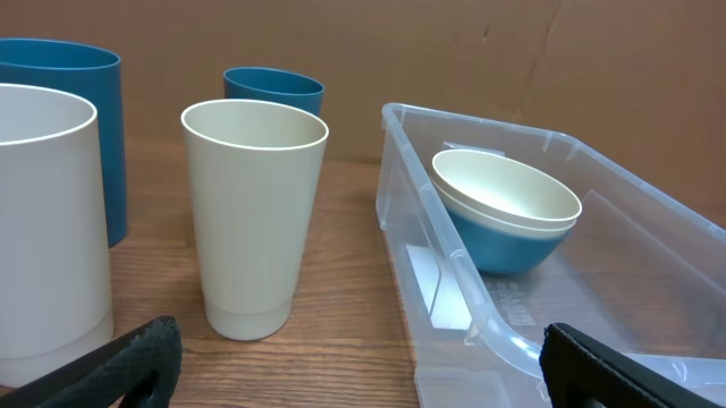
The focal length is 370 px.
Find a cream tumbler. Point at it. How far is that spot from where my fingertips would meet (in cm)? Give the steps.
Where the fingertips would meet: at (360, 335), depth ~ 9.5 cm
Cream tumbler: at (278, 166), depth ~ 20.5 cm
Ahead = object depth - fingertip depth = 20.5 - 9.5 = 11.0 cm
Right of the fingertips ~ -4.7 cm
Down from the fingertips ~ -5.6 cm
Distance = sqrt(ahead**2 + right**2 + down**2) = sqrt(11.0**2 + (-4.7)**2 + (-5.6)**2) = 13.2 cm
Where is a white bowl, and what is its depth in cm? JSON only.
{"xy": [492, 183], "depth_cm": 47.3}
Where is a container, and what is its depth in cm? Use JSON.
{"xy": [629, 282], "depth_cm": 38.2}
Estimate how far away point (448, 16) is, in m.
0.526
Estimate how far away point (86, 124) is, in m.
0.184
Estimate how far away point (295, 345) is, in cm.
29.1
